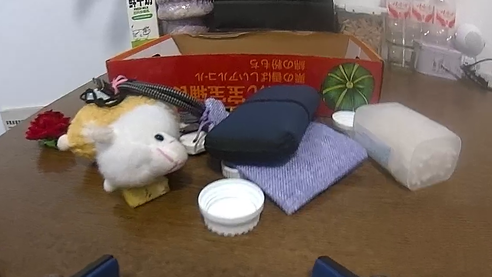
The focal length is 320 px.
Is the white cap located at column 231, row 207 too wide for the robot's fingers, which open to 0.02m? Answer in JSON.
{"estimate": true}
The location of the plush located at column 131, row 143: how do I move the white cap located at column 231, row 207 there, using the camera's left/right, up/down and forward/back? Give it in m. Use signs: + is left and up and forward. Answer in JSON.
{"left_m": 0.066, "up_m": 0.041, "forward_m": 0.007}
